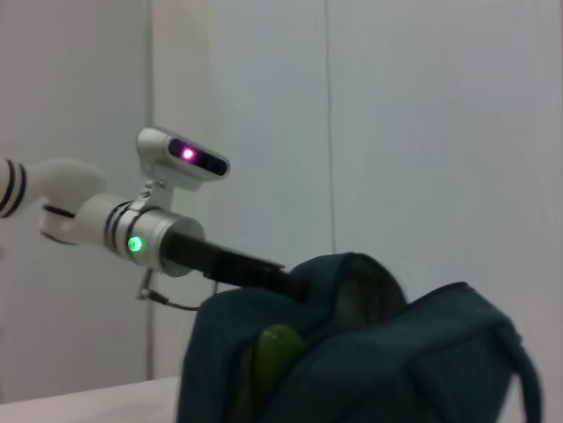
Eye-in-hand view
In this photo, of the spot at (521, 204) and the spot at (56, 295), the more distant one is the spot at (56, 295).
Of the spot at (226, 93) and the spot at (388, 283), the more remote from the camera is the spot at (226, 93).
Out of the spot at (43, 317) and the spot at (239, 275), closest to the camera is the spot at (239, 275).
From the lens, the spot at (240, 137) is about 113.5cm away.
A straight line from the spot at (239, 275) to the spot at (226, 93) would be 78.4cm long.
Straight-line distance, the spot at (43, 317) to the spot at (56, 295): 6.4cm.
